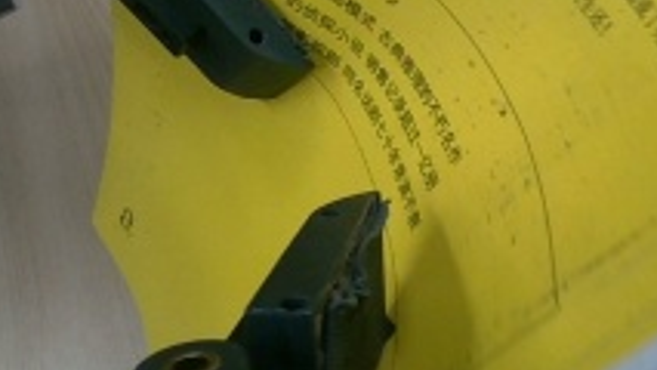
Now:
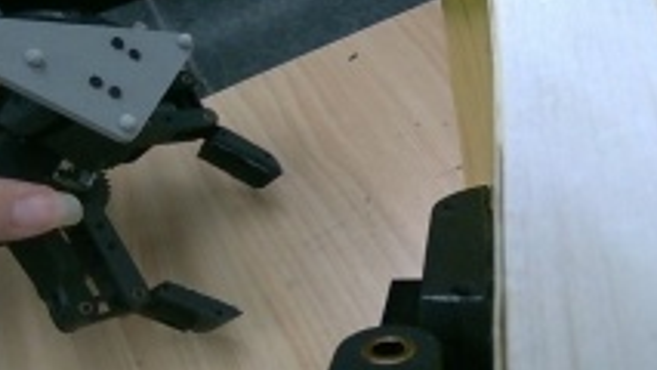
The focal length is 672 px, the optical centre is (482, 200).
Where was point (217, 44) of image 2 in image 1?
out of view
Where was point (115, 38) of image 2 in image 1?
out of view
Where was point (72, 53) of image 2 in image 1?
out of view
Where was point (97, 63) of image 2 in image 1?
out of view
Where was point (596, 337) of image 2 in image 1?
out of view
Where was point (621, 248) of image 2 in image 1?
out of view
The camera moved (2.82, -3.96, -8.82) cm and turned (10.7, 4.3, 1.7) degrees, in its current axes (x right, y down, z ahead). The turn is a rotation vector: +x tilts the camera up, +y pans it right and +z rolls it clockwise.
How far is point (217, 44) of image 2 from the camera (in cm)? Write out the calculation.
In image 1: out of view, so can't triangulate
Depth by eye ≈ 140.0 cm
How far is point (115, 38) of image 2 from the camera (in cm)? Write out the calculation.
In image 1: out of view, so can't triangulate
Depth by eye ≈ 26.2 cm
